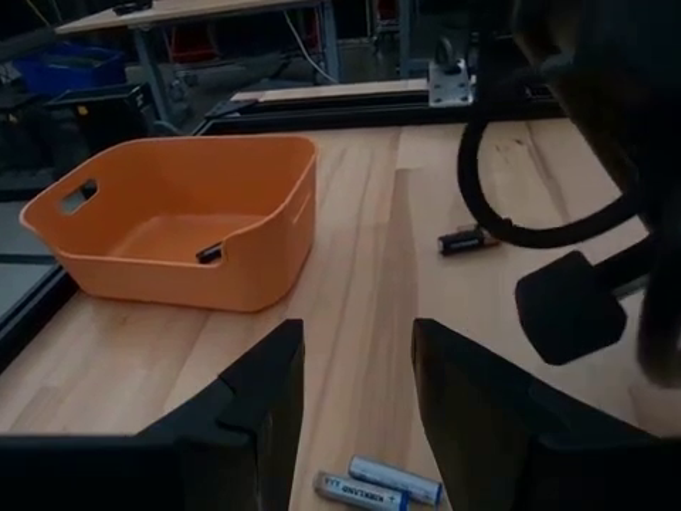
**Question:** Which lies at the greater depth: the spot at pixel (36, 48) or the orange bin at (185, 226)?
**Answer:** The spot at pixel (36, 48).

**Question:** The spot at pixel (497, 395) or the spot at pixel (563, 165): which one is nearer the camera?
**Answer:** The spot at pixel (497, 395).

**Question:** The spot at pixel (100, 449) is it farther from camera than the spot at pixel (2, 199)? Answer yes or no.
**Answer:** No.

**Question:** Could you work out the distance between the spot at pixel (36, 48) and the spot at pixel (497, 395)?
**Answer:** 3.88 m.

